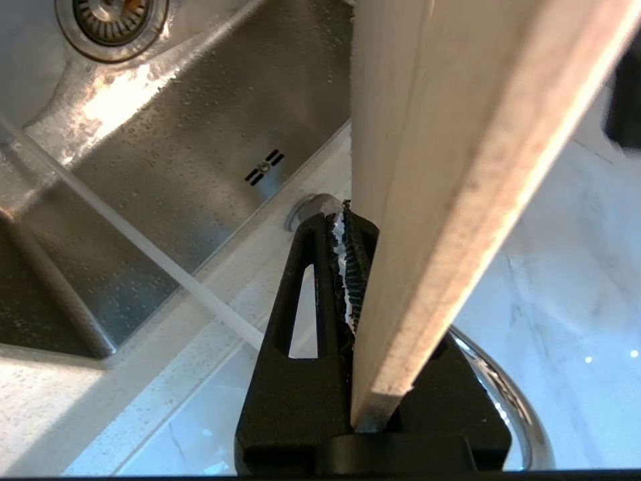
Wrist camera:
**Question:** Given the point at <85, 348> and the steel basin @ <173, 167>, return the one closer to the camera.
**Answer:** the point at <85, 348>

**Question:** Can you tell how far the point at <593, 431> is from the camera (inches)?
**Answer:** approx. 18.0 inches

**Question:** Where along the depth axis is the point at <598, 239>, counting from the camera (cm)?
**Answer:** approx. 53.0 centimetres

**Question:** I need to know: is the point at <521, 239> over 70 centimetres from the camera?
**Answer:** no

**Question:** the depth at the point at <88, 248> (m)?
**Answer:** approx. 0.448 metres

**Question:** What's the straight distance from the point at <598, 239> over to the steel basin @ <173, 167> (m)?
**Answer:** approx. 0.513 metres

